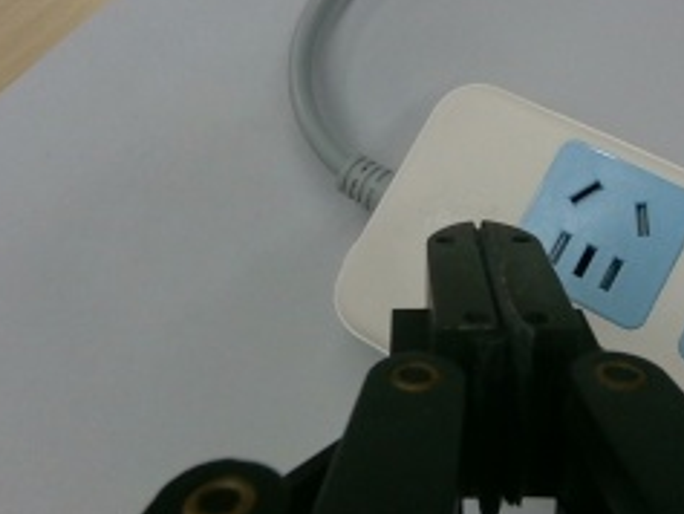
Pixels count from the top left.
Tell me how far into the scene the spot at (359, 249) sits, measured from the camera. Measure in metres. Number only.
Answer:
0.154
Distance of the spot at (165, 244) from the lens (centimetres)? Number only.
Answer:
20.6
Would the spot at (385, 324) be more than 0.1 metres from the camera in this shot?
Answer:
Yes.
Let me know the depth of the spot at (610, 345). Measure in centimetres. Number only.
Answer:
12.9
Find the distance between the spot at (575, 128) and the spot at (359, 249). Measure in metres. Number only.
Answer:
0.059
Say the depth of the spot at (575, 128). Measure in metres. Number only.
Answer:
0.141
